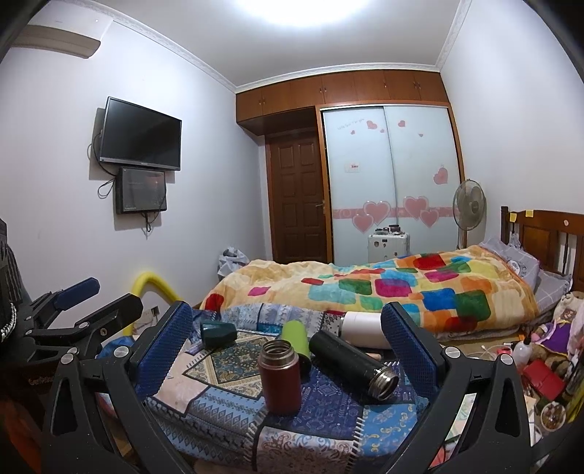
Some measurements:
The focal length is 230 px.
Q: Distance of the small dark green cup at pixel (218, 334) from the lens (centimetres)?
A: 50.1 centimetres
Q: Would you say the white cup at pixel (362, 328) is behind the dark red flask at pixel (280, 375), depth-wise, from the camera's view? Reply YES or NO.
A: YES
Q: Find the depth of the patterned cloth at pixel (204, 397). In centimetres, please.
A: 32.1 centimetres
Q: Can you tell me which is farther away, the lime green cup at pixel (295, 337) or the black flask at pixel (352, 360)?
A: The lime green cup
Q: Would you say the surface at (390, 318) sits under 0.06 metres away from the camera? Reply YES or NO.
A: NO
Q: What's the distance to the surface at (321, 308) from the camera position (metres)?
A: 0.761 metres
